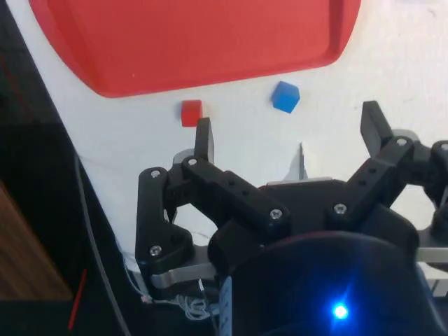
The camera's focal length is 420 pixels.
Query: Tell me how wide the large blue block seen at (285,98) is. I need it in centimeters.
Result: 3.6 cm.
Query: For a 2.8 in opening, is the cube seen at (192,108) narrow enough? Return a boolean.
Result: True
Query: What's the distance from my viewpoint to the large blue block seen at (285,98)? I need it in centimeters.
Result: 60.6 cm.
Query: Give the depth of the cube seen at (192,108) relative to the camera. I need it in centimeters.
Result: 63.4 cm.
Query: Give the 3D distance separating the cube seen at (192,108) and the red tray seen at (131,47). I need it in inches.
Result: 4.7 in.
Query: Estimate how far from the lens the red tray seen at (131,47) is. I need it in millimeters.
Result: 583 mm.
